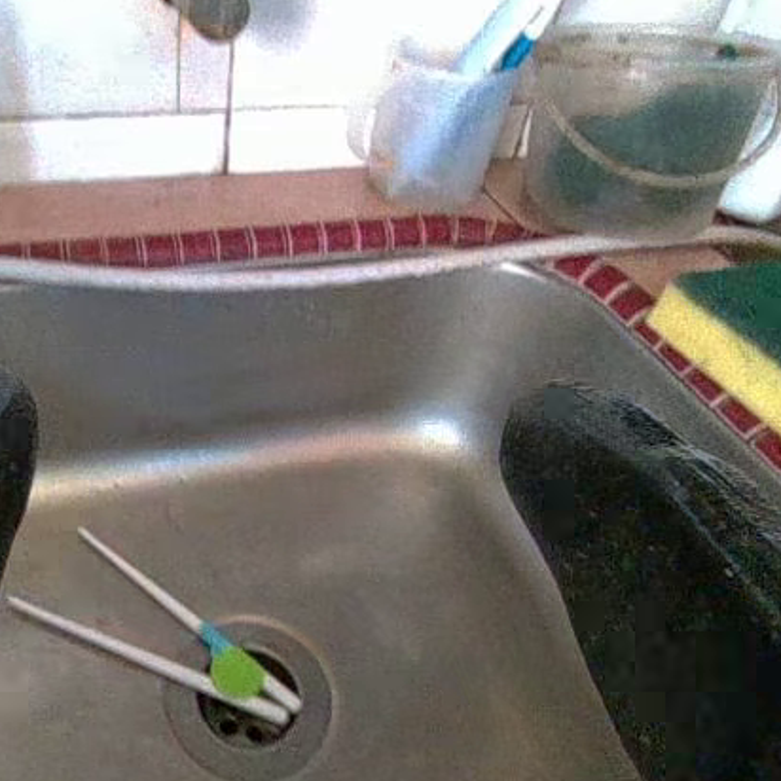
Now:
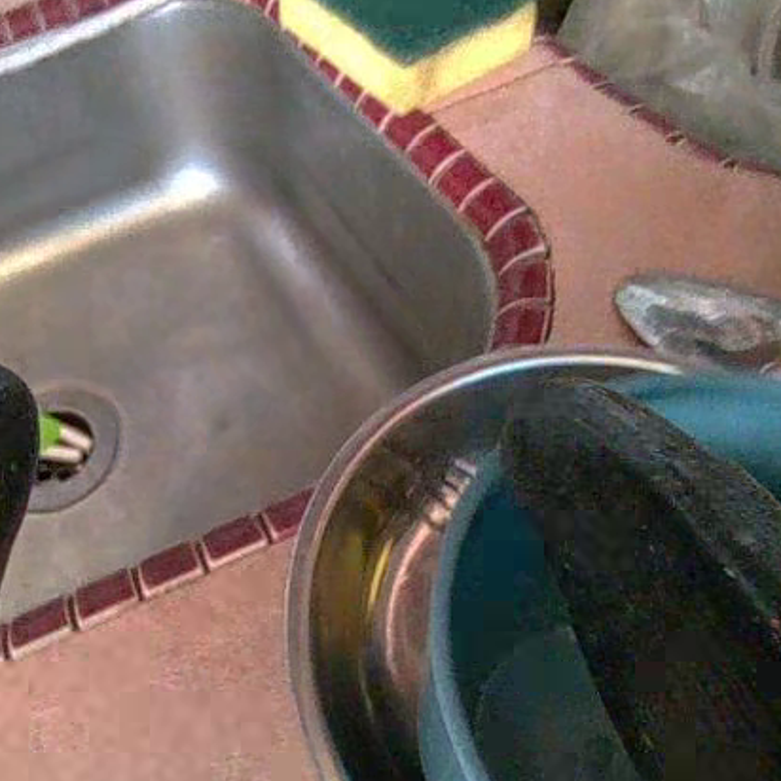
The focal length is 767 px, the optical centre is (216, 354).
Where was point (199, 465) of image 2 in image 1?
[427, 771]
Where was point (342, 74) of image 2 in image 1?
[726, 395]
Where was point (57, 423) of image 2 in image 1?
[260, 669]
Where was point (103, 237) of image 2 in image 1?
[316, 460]
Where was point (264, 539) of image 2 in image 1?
out of view
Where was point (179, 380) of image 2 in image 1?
[397, 652]
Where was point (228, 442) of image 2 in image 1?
[460, 750]
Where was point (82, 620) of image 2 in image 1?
out of view
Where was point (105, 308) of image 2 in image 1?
[313, 540]
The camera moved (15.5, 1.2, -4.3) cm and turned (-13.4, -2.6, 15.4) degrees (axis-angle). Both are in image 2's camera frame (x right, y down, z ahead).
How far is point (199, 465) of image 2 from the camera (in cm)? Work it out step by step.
Same point in image 1: (427, 771)
Lens distortion: small
With the camera's turn undone = (427, 771) rotated by (13.4, 2.6, -15.4) degrees = (519, 500)
Parallax in x = 519 − 199 = 320 px
Pixels from centre = 519 − 216 = 303 px
Depth = (focal length × move right − pixels from centre × move ahead) / parallax = (767 × 15.5 − 303 × (-4.3)) / 320 = (11888.5 − (-1302.9)) / 320 = 13191.4 / 320 = 41.2 cm
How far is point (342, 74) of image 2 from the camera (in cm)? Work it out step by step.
Same point in image 1: (726, 395)
Lens distortion: small
With the camera's turn undone = (726, 395) rotated by (13.4, 2.6, -15.4) degrees = (765, 61)
Parallax in x = 765 − 342 = 423 px
Pixels from centre = 765 − 216 = 549 px
Depth = (focal length × move right − pixels from centre × move ahead) / parallax = (767 × 15.5 − 549 × (-4.3)) / 423 = (11888.5 − (-2360.7)) / 423 = 14249.2 / 423 = 33.7 cm
